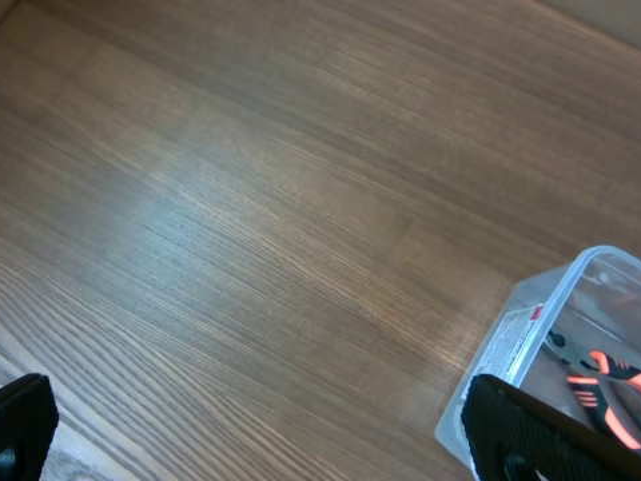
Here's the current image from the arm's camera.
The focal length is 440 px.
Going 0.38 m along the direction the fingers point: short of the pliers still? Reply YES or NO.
NO

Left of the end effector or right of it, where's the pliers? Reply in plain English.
With the gripper as reference, the pliers sits to the right.

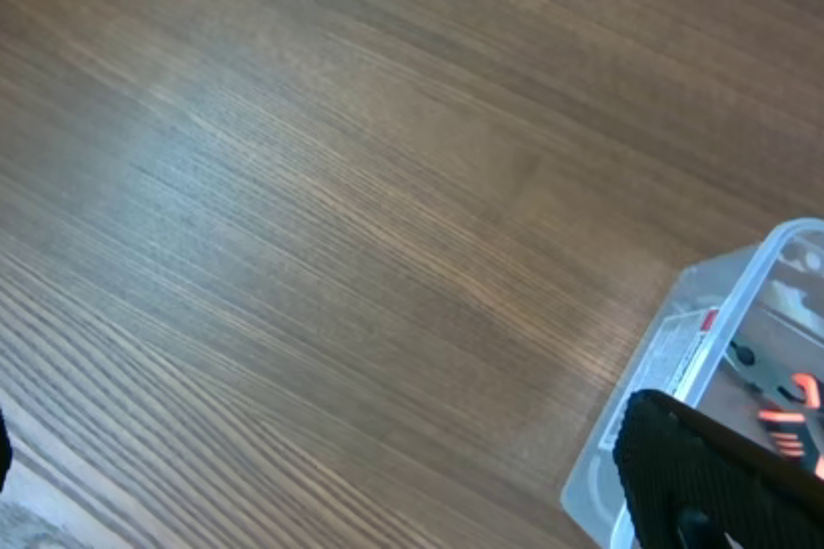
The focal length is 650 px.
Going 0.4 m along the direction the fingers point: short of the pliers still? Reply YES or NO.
NO

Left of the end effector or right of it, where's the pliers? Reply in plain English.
With the gripper as reference, the pliers sits to the right.

